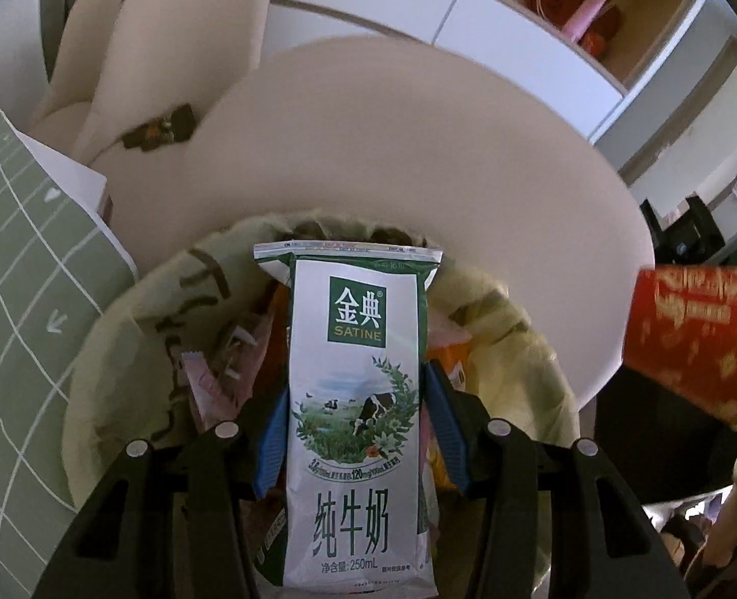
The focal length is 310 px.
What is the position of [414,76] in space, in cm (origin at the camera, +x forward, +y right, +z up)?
(12.0, 2.3, 10.6)

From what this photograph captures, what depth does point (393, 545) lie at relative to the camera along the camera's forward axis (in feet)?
0.267

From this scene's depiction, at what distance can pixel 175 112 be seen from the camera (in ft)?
1.841

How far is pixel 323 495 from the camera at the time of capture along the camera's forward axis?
0.087m

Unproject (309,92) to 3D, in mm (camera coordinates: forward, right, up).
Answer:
(115, -26, 92)

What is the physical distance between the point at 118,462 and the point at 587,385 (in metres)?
0.319

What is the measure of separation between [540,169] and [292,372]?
0.164 metres

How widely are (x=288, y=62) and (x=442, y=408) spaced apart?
157mm

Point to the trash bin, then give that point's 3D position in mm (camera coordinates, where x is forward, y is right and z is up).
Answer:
[109, 337], at (84, -94, -14)

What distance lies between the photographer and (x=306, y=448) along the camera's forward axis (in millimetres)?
94

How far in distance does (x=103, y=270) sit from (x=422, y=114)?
0.189 meters

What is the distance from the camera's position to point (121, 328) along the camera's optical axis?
8.8cm

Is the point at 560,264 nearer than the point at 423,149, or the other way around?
the point at 423,149

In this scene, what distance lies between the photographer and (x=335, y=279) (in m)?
0.120

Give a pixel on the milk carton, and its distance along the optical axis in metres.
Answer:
(355, 403), 0.103 metres

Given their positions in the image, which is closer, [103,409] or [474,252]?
[103,409]

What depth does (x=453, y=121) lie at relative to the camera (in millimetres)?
133

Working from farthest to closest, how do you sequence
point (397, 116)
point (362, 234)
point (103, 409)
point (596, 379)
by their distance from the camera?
point (596, 379), point (362, 234), point (397, 116), point (103, 409)

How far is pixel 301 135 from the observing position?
0.125 metres
